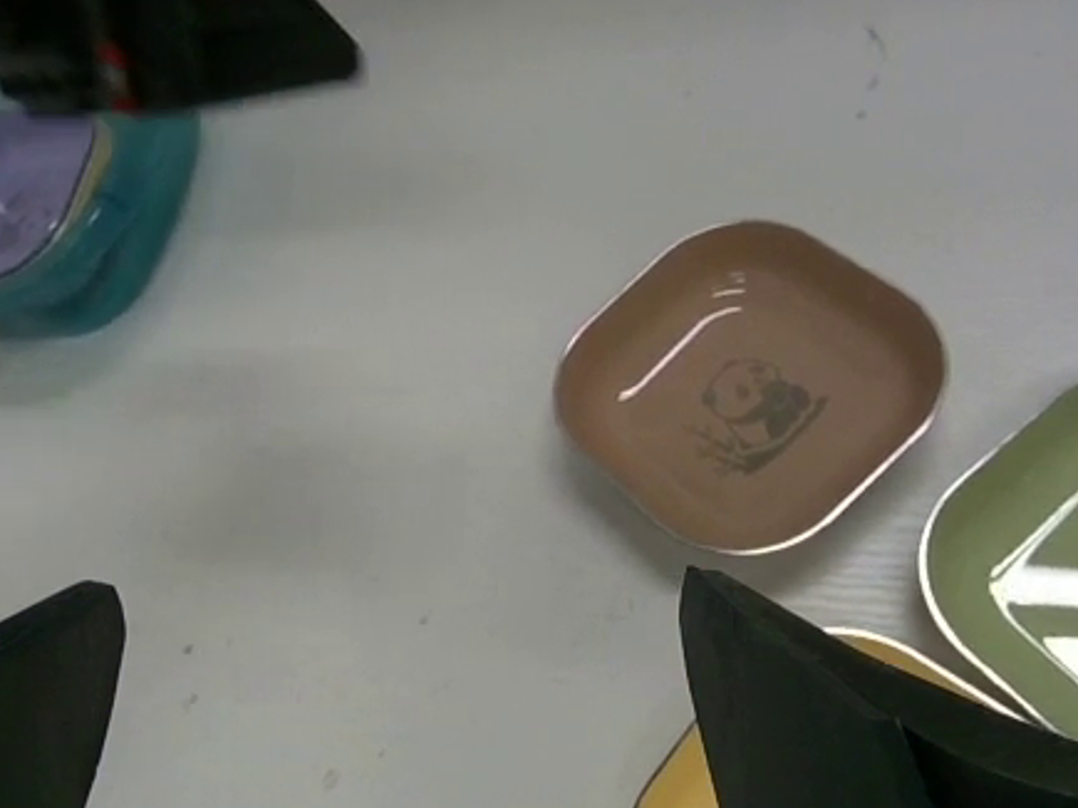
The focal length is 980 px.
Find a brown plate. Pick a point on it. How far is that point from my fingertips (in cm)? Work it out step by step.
Where the fingertips would meet: at (399, 600), depth: about 14.9 cm
Brown plate: at (757, 377), depth: about 44.6 cm
Forward = object depth - fingertip depth = 44.6 - 14.9 = 29.7 cm
Right of the fingertips: about 15.3 cm
Down from the fingertips: about -6.3 cm
Straight-line distance = sqrt(forward^2 + right^2 + down^2) = sqrt(29.7^2 + 15.3^2 + (-6.3)^2) = 34.0 cm
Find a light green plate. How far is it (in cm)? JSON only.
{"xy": [1069, 558], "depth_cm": 36.8}
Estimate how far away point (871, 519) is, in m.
0.41
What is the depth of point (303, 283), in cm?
57.6
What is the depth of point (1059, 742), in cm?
8.2
